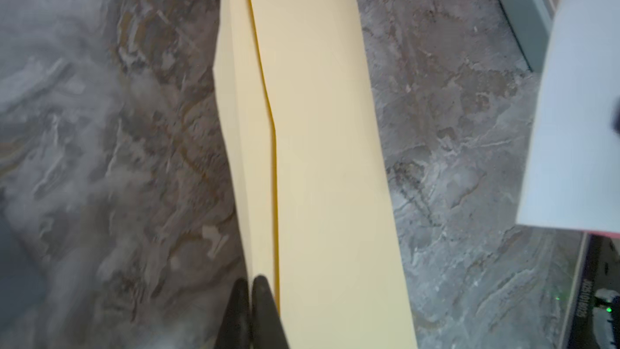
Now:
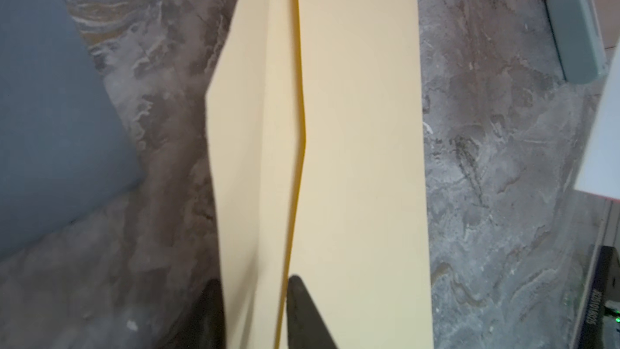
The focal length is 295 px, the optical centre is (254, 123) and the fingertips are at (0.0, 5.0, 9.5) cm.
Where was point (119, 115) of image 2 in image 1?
[22, 238]
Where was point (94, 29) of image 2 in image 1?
out of view
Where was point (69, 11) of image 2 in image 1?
out of view
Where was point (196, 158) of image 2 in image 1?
[103, 258]
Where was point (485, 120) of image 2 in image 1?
[430, 137]
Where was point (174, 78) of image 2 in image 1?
[74, 190]
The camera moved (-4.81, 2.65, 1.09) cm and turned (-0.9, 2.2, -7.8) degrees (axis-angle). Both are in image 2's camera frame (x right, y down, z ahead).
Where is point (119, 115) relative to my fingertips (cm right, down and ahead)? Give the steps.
In image 1: (22, 238)
Lens distortion: small
Without the rotation = (22, 238) rotated by (0.9, -2.2, 7.8) degrees = (-9, 202)
Parallax in x = -9 − 119 = -128 px
Pixels from centre = -9 − 254 = -263 px
Depth = (focal length × move right − pixels from centre × move ahead) / parallax = (295 × (-4.81) − (-263) × 1.09) / (-128) = (-1418.95 − (-286.67)) / (-128) = -1132.28 / (-128) = 8.8 cm
Right of the camera = (x − centre x) × depth / focal length = (119 − 254) × 8.8 / 295 = -4.0 cm
Down from the camera = (y − centre y) × depth / focal length = (115 − 123) × 8.8 / 295 = -0.2 cm
Offset = (right, down, depth) − fingertips = (-4.0, -0.2, 8.8) − (0.0, 5.0, 9.5) = (-4.0, -5.2, -0.7) cm
Would closing now pinch that exact spot? no
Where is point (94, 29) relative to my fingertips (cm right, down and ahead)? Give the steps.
In image 1: out of view, so can't triangulate
Estimated depth ≈ 8.8 cm
Right of the camera ≈ -4.8 cm
Down from the camera ≈ -2.6 cm
Offset = (right, down, depth) − fingertips = (-4.8, -2.6, 8.8) − (0.0, 5.0, 9.5) = (-4.8, -7.6, -0.7) cm
Would closing now pinch that exact spot? no
